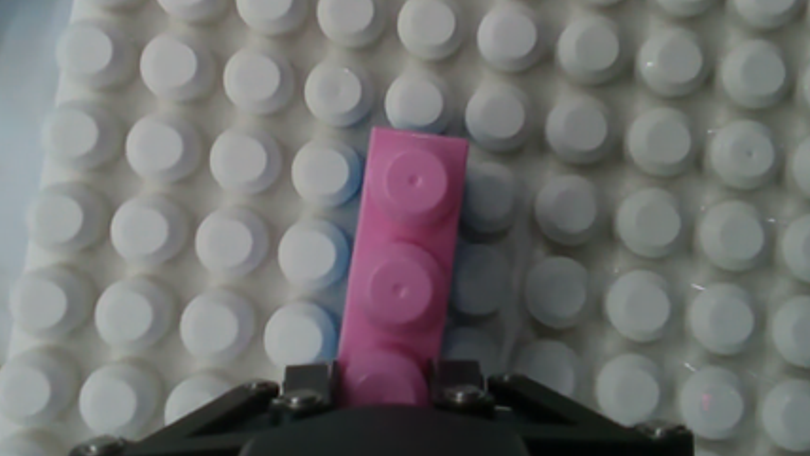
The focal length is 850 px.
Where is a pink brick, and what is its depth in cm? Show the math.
Position in the image: (402, 260)
Endpoints: (351, 264), (450, 278)
Size in the image = sqrt((450 - 351)**2 + (278 - 264)**2) = 100 px
Actual size ~ 3.1 cm
Distance = focal length * actual size / size in the image = 850 * 3.1 / 100 = 26.4 cm
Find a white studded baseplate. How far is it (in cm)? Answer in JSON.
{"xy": [725, 114], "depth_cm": 33.5}
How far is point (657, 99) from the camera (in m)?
0.335
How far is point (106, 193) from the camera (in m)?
0.328
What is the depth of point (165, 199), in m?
0.326
